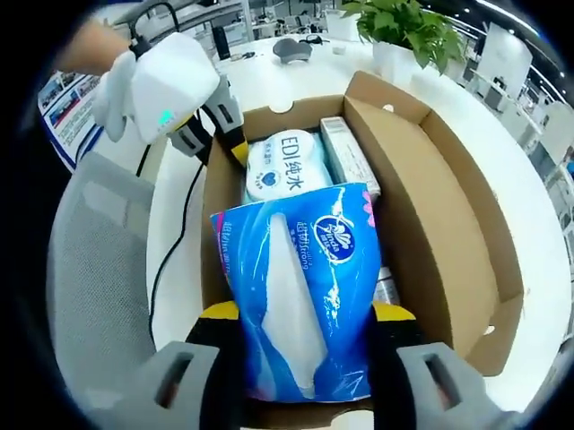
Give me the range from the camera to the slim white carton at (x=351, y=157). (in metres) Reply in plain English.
Along the camera's viewing axis, the slim white carton at (x=351, y=157) is 0.172 metres out.

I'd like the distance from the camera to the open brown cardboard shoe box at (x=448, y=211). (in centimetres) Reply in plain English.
The open brown cardboard shoe box at (x=448, y=211) appears at a camera distance of 13.9 centimetres.

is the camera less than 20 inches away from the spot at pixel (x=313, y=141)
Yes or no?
yes

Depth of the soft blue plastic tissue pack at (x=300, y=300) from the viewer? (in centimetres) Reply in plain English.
The soft blue plastic tissue pack at (x=300, y=300) has a depth from the camera of 7.7 centimetres.

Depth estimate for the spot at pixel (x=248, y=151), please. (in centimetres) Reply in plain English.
From the viewpoint of this photo, the spot at pixel (x=248, y=151) is 20.3 centimetres away.

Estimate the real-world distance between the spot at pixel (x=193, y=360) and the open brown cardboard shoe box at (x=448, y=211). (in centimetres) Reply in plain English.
Taking depth into account, the spot at pixel (x=193, y=360) and the open brown cardboard shoe box at (x=448, y=211) are 21.1 centimetres apart.

